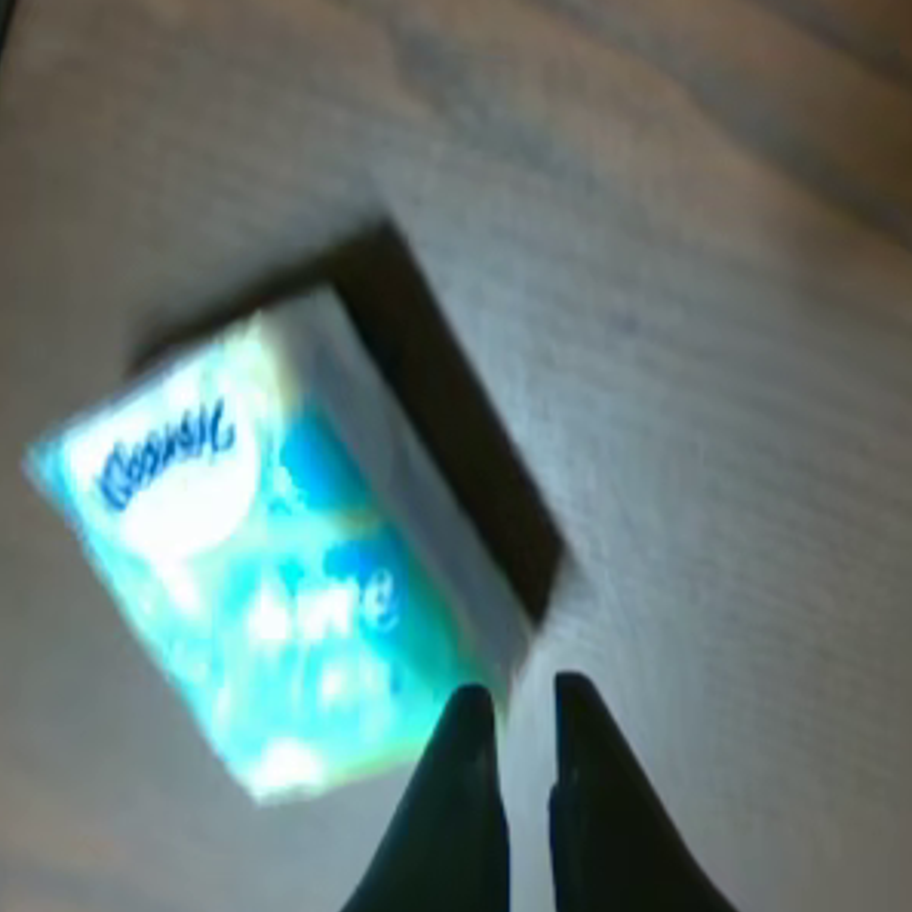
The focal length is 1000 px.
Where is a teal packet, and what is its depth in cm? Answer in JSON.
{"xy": [317, 603], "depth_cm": 14.7}
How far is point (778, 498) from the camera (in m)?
0.158
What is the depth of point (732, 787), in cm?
17.9
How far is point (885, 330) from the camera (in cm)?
14.5
